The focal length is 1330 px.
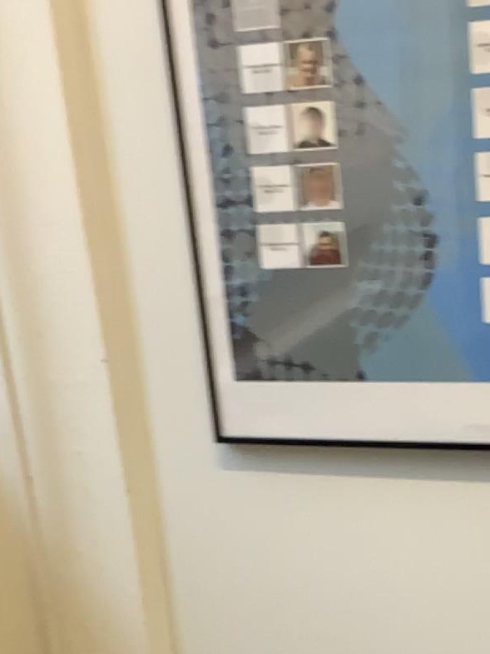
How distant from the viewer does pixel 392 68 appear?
1.82 m

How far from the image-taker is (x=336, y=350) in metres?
1.95

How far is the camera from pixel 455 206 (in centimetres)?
183

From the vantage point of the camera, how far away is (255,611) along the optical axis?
84.2 inches

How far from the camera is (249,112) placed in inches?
75.8

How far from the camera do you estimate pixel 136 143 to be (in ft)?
6.67

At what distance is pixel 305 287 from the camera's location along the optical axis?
1.95 meters

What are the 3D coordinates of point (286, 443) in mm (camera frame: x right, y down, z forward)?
(63, 177, 2030)

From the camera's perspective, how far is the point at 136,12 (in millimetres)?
1986

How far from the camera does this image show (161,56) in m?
1.99
